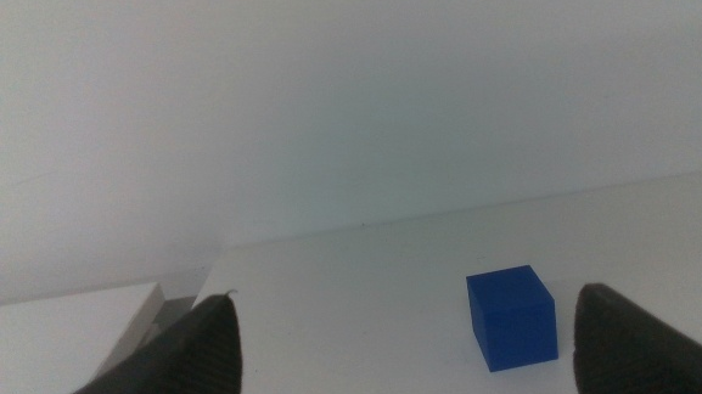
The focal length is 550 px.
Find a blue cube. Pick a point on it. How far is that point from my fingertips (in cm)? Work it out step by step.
Where the fingertips would meet: pixel (407, 332), depth ≈ 11.9 cm
Blue cube: pixel (514, 317), depth ≈ 37.5 cm
Forward = object depth − fingertip depth = 37.5 − 11.9 = 25.6 cm
Right of the fingertips ≈ 8.1 cm
Down from the fingertips ≈ 5.7 cm
Total distance = √(forward² + right² + down²) = √(25.6² + 8.1² + 5.7²) = 27.4 cm
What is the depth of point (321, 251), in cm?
61.3
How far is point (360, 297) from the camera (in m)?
0.516
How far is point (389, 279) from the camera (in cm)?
53.7
